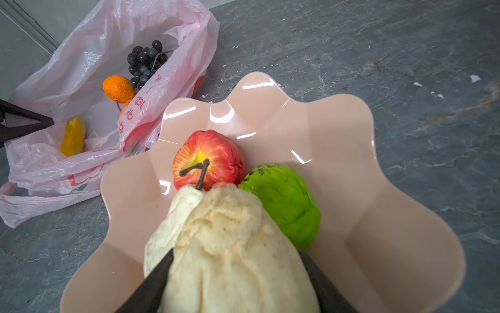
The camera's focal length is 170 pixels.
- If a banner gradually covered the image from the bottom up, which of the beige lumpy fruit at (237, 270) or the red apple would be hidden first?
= the beige lumpy fruit
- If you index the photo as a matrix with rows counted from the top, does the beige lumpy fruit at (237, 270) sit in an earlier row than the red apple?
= no
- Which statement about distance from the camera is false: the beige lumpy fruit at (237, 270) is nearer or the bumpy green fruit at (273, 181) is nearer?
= the bumpy green fruit is nearer
